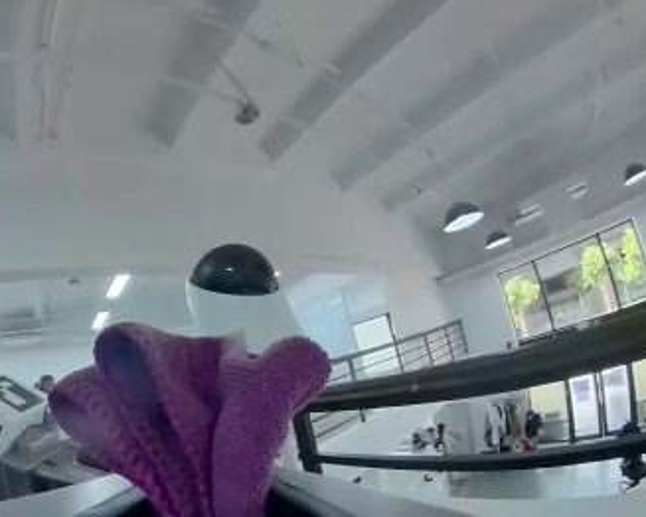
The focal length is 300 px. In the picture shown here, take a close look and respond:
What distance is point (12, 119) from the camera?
1591 mm

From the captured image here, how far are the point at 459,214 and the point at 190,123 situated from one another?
11.078 ft

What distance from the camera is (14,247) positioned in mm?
1538

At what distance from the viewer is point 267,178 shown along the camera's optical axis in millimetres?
4100

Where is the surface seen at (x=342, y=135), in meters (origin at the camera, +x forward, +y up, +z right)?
(4.362, 1.730, 0.330)

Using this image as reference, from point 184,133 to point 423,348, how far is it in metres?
5.759

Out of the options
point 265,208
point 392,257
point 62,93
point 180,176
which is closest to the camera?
point 62,93

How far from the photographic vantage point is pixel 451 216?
411.7 cm

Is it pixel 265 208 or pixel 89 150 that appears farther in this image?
pixel 265 208

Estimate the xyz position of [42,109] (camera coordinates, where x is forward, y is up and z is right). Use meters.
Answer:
(1.679, 1.388, -2.097)

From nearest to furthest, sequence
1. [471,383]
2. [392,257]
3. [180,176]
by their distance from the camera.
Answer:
1. [471,383]
2. [180,176]
3. [392,257]

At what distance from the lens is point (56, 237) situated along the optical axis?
72.32 inches

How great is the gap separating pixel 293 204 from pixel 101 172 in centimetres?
254.2

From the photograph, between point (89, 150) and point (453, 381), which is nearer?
point (453, 381)

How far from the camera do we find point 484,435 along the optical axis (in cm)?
714.4

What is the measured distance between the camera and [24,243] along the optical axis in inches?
63.49

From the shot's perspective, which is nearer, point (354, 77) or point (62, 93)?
point (62, 93)

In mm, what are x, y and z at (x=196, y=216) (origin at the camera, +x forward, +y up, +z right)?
(3028, 494, -1307)

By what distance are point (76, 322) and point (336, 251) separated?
586.9 cm

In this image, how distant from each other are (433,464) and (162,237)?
9.118 ft

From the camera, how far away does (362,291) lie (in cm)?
661.0

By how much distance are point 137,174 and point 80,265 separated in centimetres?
117.1

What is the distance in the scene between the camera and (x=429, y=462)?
69.7cm
